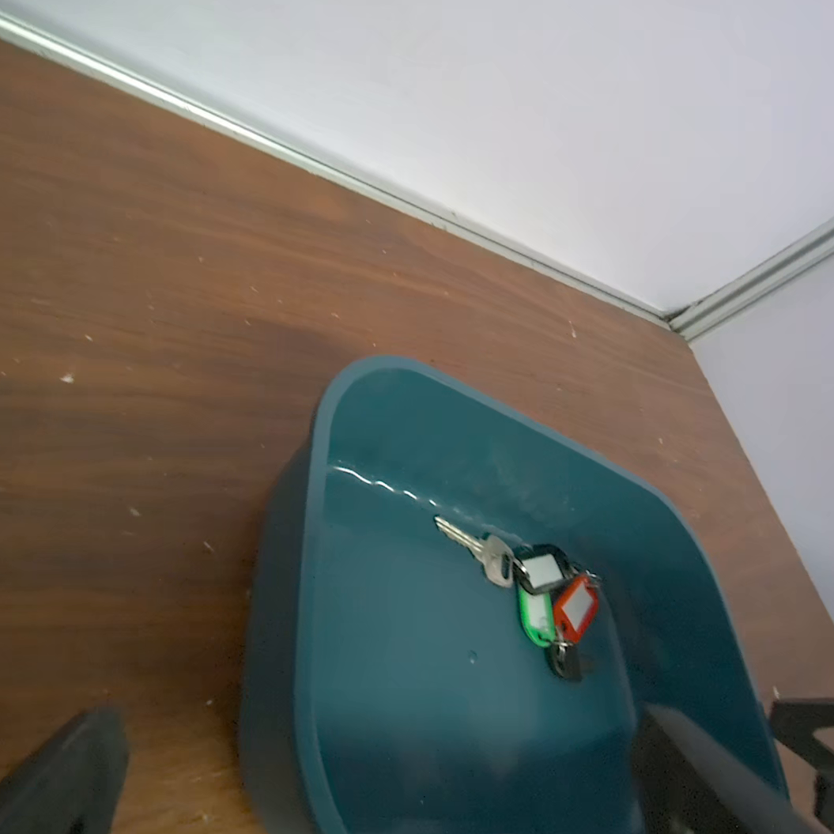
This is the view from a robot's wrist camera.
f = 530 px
For the gripper to line up with the teal storage box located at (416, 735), what vertical move in the gripper's frame is needed? (in m) Round it. Down: 0.12 m.
How far should I advance the hand so its fingertips are level with the teal storage box? (in m) Round it. 0.07 m.
What is the forward (approach-axis) distance from the jaw tips to the red tag? (in m) Round it. 0.16 m.
Figure out whether the red tag lies left or right of the hand. Right.
Find the left/right offset of the teal storage box relative to the tips of the gripper. (in m) Round it. Right: 0.02 m.
